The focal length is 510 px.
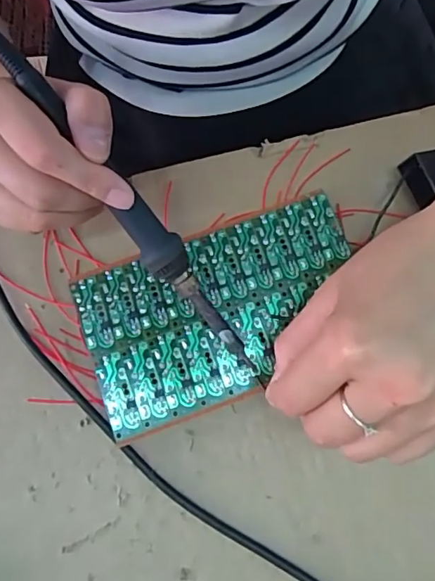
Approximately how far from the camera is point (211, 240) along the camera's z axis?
0.29 meters

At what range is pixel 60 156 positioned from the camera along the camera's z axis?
0.22 m

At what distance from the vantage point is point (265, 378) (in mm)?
282

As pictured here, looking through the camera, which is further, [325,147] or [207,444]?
[325,147]

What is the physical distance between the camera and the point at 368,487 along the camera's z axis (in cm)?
28.5

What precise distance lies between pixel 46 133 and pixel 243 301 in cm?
13.9

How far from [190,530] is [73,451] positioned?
0.244ft

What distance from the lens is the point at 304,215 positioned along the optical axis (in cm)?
29.8

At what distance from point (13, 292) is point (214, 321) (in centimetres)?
12.2

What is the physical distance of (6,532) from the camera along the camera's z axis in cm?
27.6

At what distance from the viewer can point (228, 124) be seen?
66.4 centimetres

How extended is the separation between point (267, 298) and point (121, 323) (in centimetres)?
8.4

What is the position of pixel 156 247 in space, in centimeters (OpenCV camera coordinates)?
(-3.1, -2.2, 25.2)

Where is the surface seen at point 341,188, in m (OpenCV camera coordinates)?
(0.079, -0.066, 0.322)

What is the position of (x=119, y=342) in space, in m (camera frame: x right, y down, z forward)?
(-0.055, 0.028, 0.284)

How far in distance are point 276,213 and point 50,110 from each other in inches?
5.47

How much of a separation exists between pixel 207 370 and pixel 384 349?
0.12 metres

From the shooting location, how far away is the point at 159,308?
28.8 centimetres

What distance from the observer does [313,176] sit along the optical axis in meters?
0.32

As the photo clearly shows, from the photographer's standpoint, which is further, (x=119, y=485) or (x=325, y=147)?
(x=325, y=147)
